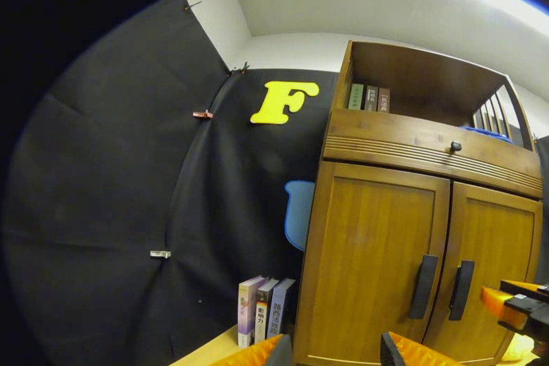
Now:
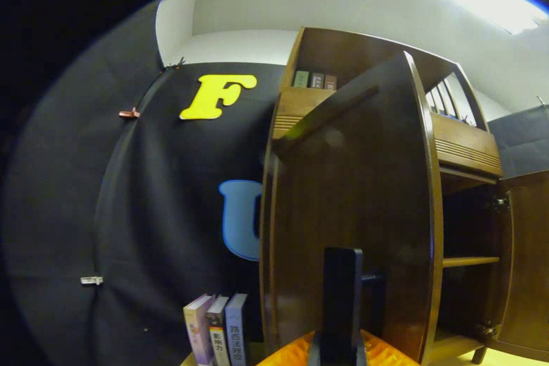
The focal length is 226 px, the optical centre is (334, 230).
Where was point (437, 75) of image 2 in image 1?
[487, 88]
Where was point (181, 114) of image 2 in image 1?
[251, 118]
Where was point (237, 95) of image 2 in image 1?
[301, 102]
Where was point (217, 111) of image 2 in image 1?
[284, 117]
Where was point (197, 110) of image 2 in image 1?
[266, 115]
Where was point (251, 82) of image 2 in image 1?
[314, 90]
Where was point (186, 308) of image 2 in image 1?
[242, 284]
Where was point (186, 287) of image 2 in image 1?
[245, 267]
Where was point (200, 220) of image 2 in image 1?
[266, 212]
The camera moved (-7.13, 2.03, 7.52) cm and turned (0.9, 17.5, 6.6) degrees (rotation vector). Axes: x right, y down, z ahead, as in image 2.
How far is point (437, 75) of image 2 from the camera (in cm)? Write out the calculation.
In image 1: (487, 88)
Lens distortion: too large to triangulate
Depth by eye ≈ 62.8 cm
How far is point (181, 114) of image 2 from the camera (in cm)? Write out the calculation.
In image 1: (251, 118)
Lens distortion: too large to triangulate
Depth by eye ≈ 64.7 cm
